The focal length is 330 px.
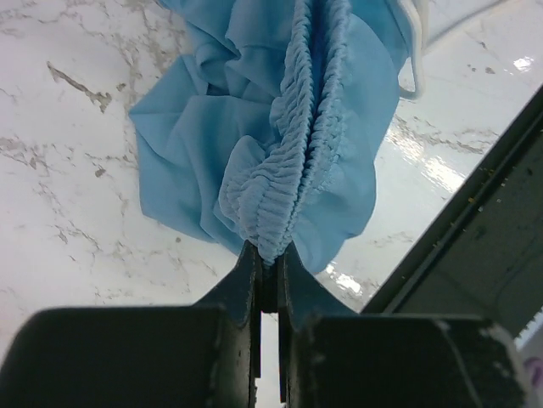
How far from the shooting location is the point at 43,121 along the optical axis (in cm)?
29.6

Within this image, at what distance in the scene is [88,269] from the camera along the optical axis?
31.7 cm

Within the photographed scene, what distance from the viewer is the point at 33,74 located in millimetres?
290

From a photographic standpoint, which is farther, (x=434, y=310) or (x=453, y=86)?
(x=434, y=310)

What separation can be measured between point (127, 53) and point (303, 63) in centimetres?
22.3

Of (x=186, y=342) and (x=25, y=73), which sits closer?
(x=186, y=342)

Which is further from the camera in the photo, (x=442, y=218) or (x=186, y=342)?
(x=442, y=218)

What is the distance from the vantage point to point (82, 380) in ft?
0.098

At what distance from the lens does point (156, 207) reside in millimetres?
288

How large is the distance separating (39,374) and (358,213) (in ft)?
0.551

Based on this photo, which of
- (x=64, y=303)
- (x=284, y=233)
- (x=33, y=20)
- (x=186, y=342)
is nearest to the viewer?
(x=186, y=342)

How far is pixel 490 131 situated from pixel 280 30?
0.214 m

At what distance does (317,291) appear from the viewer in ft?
0.287

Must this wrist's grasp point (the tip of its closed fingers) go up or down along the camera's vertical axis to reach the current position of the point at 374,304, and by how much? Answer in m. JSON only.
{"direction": "down", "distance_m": 0.080}

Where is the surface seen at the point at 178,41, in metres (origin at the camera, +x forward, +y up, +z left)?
(0.288, 0.143, 0.085)

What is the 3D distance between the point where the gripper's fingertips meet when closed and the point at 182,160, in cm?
15.4

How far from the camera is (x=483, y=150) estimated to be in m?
0.308

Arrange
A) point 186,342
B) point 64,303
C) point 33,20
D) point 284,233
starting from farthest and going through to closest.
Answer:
point 64,303 > point 33,20 > point 284,233 > point 186,342

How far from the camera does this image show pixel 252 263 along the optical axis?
11.1 centimetres

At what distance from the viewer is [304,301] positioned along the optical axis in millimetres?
80

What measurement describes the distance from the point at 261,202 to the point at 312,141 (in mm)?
31

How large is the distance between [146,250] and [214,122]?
14.0 centimetres

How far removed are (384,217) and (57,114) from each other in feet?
1.031

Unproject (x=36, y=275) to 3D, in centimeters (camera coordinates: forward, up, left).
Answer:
(31.7, -6.8, 23.2)

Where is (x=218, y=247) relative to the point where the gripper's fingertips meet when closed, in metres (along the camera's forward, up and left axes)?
(0.167, -0.022, 0.053)

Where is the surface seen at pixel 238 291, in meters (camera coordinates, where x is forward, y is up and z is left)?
(0.088, -0.023, 0.010)

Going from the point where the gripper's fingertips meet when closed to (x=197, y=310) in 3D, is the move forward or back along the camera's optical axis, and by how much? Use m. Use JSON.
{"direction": "back", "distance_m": 0.115}
